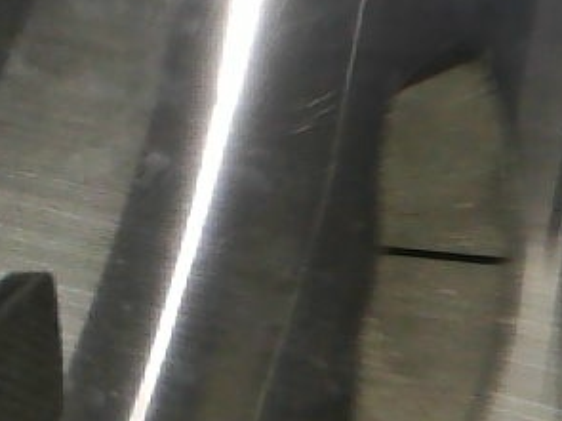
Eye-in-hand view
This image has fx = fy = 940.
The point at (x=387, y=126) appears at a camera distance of 25.5 cm.
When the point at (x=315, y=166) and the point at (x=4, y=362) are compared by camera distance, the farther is the point at (x=315, y=166).
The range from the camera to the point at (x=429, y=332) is 24.7 cm.
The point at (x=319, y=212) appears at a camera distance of 25.8 cm.
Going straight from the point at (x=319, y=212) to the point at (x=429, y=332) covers 4.4 cm.
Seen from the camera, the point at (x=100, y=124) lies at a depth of 27.2 cm.
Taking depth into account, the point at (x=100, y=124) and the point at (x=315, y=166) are 6.2 cm apart.
